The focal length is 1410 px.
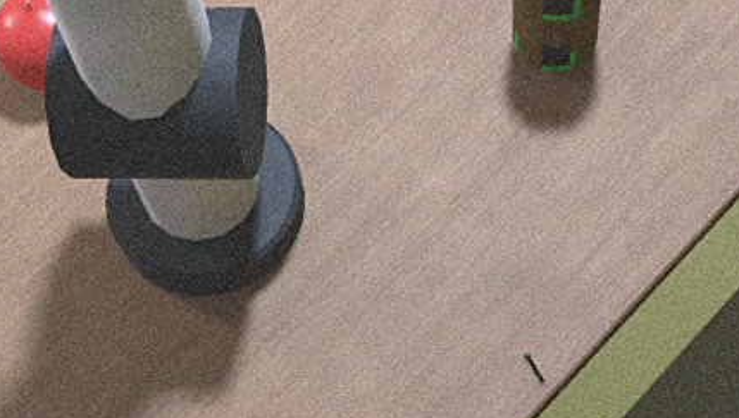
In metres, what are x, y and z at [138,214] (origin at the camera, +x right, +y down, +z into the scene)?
(-0.162, 0.004, 0.985)

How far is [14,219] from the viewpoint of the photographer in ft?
3.385

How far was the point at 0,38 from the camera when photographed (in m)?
1.029

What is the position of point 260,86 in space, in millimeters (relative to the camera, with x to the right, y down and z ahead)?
(-69, -78, 898)

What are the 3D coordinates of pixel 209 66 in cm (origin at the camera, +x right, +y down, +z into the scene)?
(-9.4, -8.3, 82.0)

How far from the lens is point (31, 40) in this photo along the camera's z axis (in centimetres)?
101.9

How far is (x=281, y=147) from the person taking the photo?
99.9cm

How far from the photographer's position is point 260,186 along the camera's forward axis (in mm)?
986

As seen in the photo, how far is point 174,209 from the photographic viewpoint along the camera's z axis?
0.931 m

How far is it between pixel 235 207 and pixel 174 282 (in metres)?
0.070

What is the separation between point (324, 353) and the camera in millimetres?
963

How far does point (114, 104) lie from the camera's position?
819 millimetres

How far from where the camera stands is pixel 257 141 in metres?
0.888
